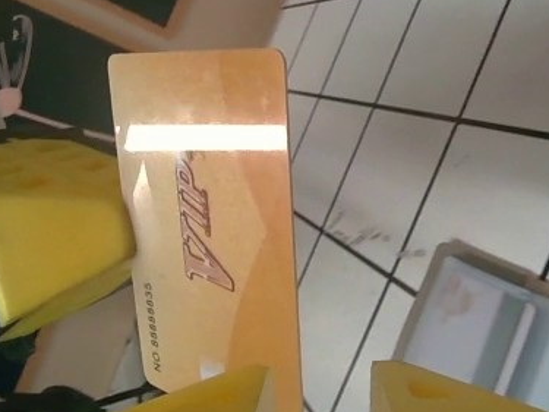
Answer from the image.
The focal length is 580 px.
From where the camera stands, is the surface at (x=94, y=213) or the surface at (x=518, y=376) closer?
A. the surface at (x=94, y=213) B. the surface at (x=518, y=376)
A. the surface at (x=94, y=213)

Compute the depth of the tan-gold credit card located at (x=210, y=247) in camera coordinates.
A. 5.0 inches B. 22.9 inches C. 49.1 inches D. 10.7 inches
A. 5.0 inches

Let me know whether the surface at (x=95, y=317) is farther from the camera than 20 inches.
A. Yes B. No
A. Yes

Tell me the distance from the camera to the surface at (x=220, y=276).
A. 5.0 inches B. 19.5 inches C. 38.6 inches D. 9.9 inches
A. 5.0 inches

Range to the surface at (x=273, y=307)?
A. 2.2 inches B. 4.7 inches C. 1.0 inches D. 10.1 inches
B. 4.7 inches

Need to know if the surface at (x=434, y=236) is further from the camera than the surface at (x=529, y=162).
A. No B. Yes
B. Yes

